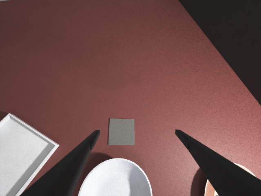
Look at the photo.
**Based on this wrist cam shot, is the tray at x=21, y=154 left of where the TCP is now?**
Yes

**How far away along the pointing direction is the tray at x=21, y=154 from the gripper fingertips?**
About 4.2 inches

